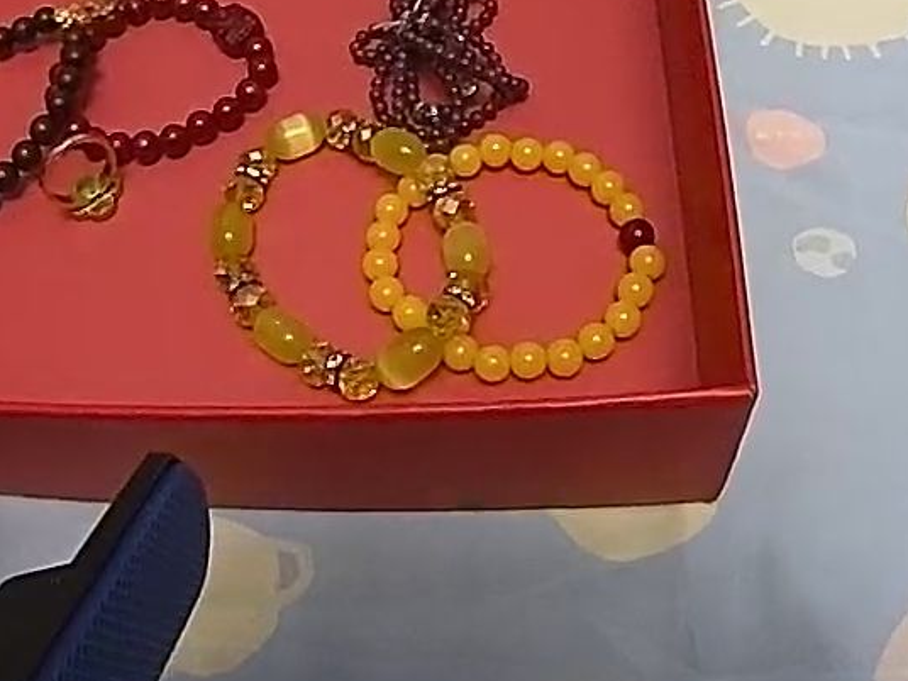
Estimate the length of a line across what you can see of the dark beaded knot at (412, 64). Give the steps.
Physical span ≈ 3.1 cm
Opposite edges: (372, 80), (487, 37)
Span in the image = √((487 − 372)² + (80 − 37)²) = 123 px
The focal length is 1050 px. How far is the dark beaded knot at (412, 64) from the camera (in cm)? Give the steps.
Distance = focal length × physical span / span in the image = 1050 × 3.1 / 123 = 26.5 cm
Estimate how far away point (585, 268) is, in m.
0.229
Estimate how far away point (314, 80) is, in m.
0.264
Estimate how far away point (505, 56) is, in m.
0.267
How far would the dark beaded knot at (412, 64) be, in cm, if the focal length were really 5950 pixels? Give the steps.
Distance = focal length × physical span / span in the image = 5950 × 3.1 / 123 = 150.0 cm
